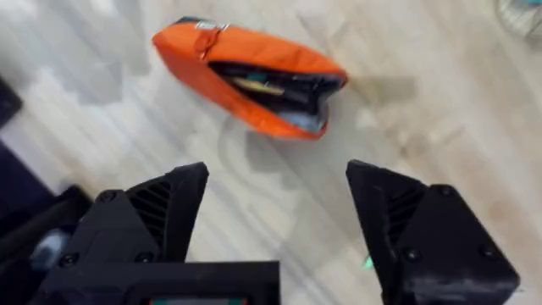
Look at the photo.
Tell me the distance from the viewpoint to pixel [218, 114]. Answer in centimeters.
The depth is 43.3 centimeters.
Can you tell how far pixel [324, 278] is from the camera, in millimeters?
It's about 484 millimeters away.
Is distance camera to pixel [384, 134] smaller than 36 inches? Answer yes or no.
Yes
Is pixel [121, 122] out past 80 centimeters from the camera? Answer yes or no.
No
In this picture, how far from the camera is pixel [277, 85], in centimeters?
About 38.8 centimeters.
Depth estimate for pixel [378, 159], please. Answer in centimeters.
43.6 centimeters from the camera.
